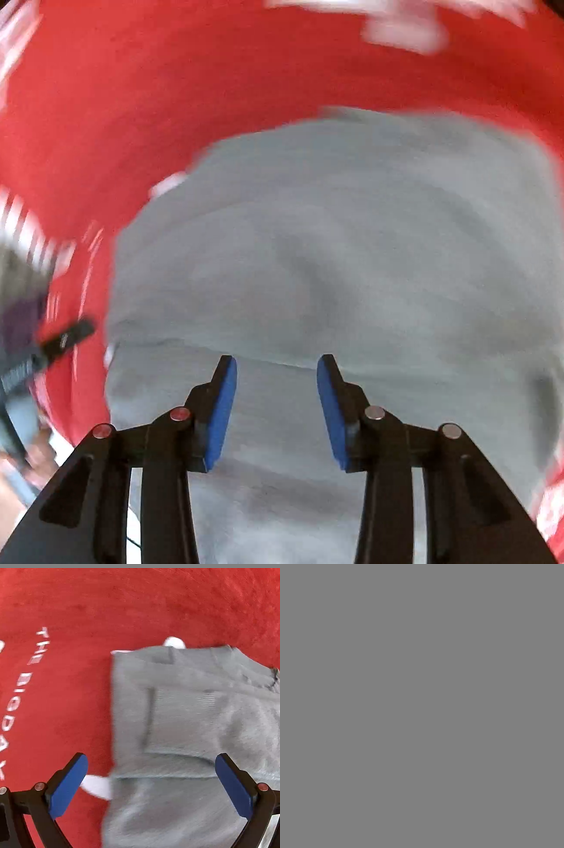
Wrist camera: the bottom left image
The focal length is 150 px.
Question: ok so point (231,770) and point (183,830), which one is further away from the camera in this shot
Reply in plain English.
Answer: Out of point (231,770) and point (183,830), the one further from the camera is point (183,830).

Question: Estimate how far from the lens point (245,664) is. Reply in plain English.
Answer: Relative to the camera, point (245,664) sits at a depth of 8.4 inches.

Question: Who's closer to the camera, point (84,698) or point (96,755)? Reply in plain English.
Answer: Comparing point (84,698) with point (96,755), the nearer to the camera is point (96,755).

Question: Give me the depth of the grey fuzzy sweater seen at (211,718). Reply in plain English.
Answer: Along the camera's viewing axis, the grey fuzzy sweater seen at (211,718) is 6.8 inches out.

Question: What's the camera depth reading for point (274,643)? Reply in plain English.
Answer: Point (274,643) sits 6.5 inches from the camera.

